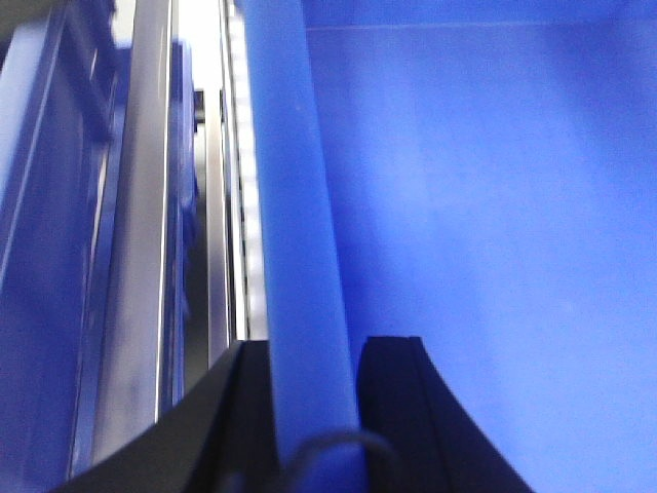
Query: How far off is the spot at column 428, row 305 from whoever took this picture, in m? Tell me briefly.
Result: Looking through the camera, the spot at column 428, row 305 is about 0.264 meters away.
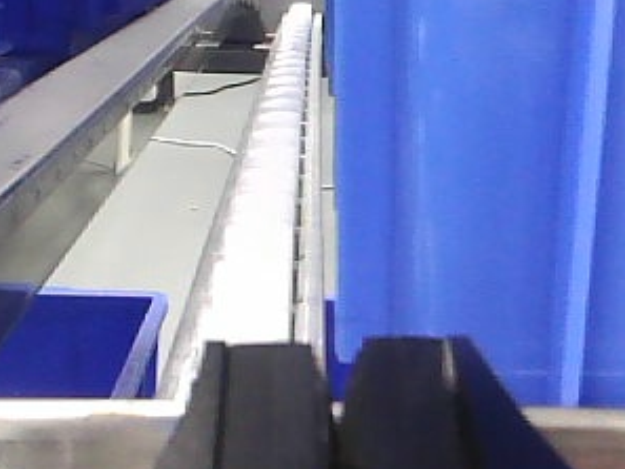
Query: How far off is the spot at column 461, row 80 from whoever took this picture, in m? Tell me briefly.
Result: Looking through the camera, the spot at column 461, row 80 is about 0.183 meters away.
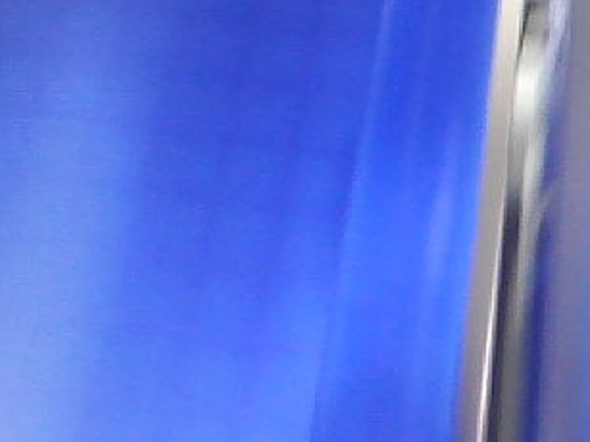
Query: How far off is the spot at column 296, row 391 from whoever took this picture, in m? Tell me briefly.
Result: Looking through the camera, the spot at column 296, row 391 is about 0.274 meters away.
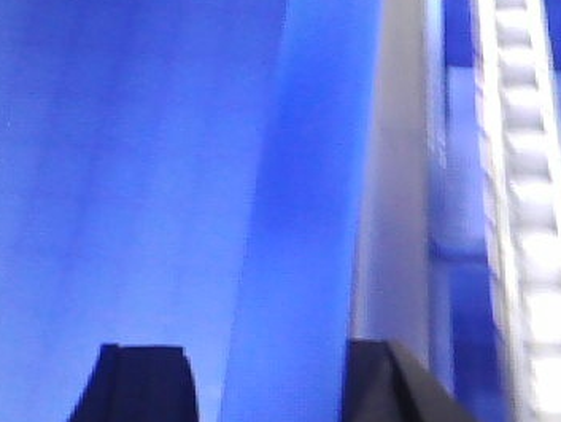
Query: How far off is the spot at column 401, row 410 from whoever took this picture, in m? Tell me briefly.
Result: Looking through the camera, the spot at column 401, row 410 is about 0.099 meters away.
